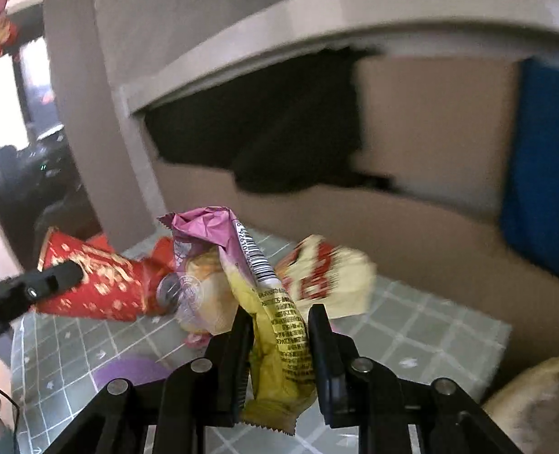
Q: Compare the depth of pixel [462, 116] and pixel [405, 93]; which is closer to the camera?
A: Pixel [462, 116] is in front.
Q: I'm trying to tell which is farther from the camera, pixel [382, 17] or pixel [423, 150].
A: Probably pixel [423, 150].
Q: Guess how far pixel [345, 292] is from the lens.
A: 0.251m or so.
